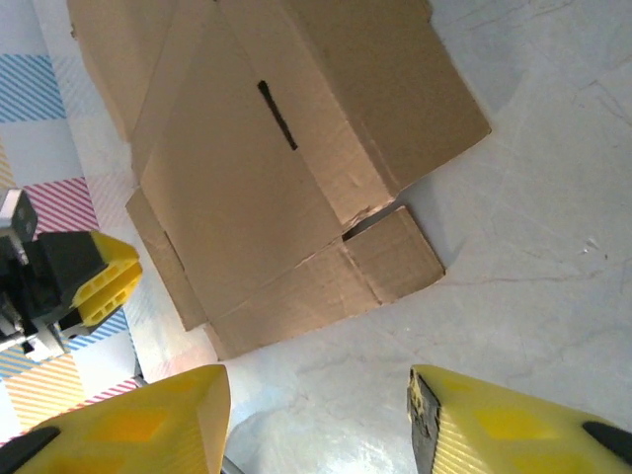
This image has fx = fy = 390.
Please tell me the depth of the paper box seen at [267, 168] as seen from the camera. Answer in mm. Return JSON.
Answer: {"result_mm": 230}
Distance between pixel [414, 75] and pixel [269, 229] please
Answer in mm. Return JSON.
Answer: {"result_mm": 134}
